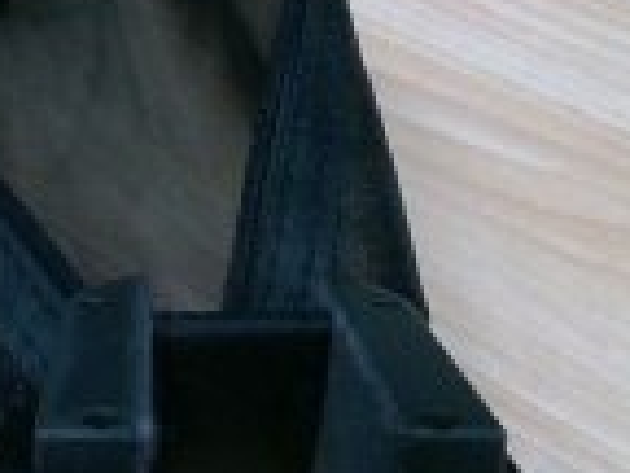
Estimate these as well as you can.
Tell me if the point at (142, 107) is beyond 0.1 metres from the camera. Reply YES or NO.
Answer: YES
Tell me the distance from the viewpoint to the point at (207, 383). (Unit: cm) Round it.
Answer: It's about 9 centimetres away.
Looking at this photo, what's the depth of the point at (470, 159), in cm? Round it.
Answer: 25 centimetres or so.
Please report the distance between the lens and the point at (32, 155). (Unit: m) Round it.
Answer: The camera is 0.23 metres from the point at (32, 155).
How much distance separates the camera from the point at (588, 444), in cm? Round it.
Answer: Maybe 19 centimetres.
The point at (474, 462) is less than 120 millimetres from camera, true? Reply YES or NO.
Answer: YES
